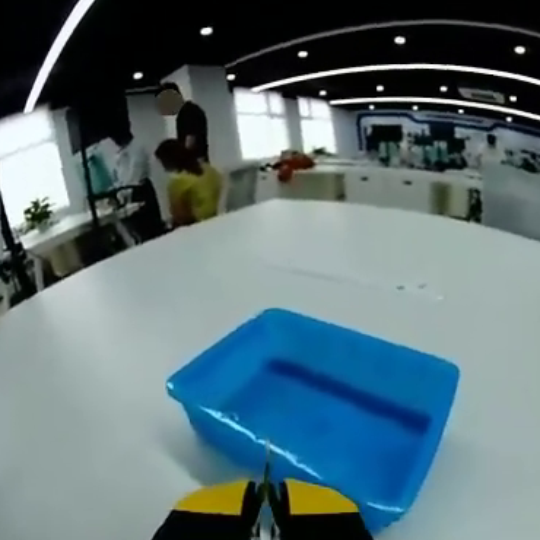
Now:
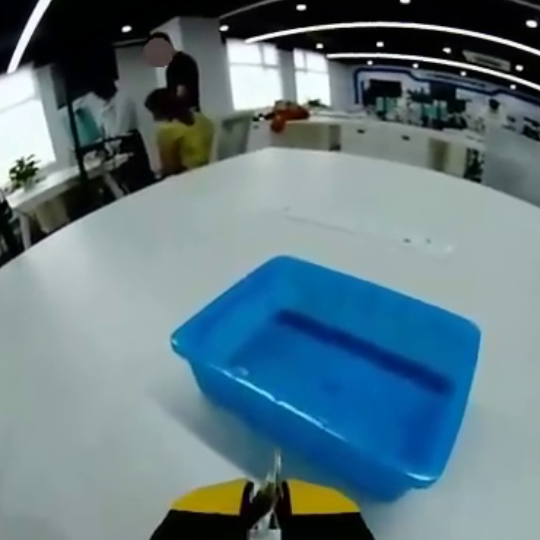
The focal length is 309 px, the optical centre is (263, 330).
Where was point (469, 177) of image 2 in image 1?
[470, 217]
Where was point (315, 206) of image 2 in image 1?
[313, 257]
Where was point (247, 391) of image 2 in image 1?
[233, 431]
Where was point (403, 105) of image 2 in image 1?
[405, 149]
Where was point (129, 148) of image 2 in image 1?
[140, 197]
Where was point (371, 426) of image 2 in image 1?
[351, 464]
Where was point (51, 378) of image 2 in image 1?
[58, 414]
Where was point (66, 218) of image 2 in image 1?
[79, 263]
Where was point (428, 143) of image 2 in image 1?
[430, 186]
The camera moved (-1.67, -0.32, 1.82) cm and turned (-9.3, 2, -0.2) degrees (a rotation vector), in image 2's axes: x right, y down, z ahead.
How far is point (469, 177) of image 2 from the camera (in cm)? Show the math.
In image 1: (470, 217)
Lens distortion: too large to triangulate
Estimated depth ≈ 313.4 cm
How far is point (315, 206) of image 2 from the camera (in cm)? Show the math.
In image 1: (313, 257)
Lens distortion: too large to triangulate
Estimated depth ≈ 47.2 cm
